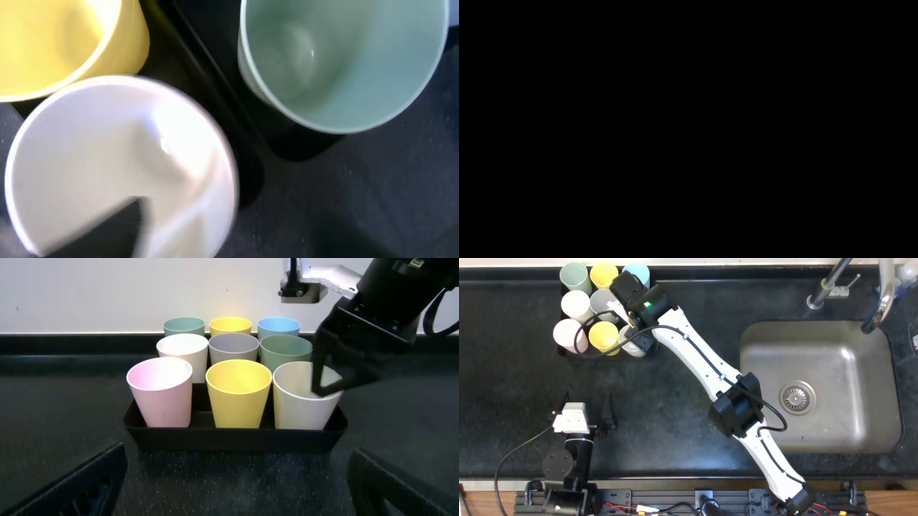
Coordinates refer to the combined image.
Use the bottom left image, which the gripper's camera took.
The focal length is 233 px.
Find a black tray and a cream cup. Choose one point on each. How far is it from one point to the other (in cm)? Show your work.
Black tray: at (237, 439), depth ≈ 27.6 cm
Cream cup: at (301, 409), depth ≈ 25.9 cm
Gap across the image ≈ 8.0 cm
Depth gap = 27.6 - 25.9 = 1.7 cm
Total distance = √(gap across the image² + depth gap²) = √(8.0² + 1.7²) = 8.2 cm
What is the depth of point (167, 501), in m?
0.23
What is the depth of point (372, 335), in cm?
18.3
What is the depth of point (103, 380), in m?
0.44
